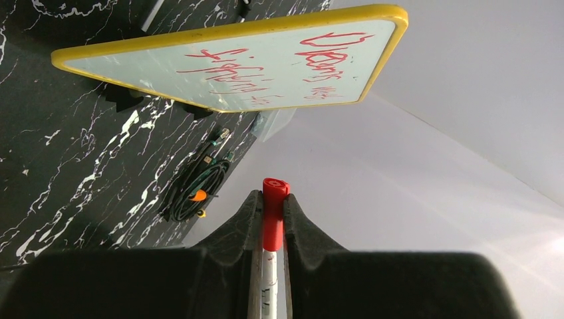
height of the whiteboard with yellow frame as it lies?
18.7 cm
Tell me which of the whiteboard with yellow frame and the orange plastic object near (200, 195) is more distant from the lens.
the orange plastic object
